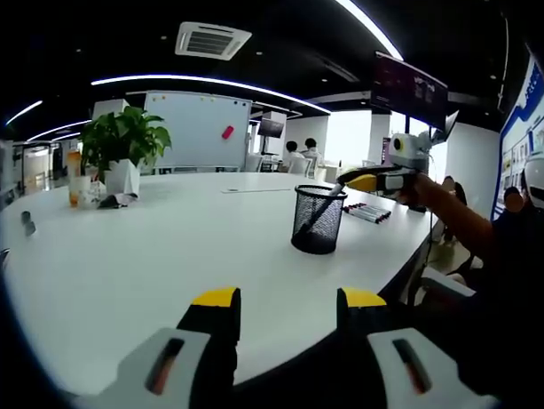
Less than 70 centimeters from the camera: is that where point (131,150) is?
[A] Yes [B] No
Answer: A
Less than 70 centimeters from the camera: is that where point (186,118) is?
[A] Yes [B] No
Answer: B
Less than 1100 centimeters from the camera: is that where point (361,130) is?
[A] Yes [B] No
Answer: A
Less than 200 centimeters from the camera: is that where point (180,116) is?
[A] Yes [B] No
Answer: A
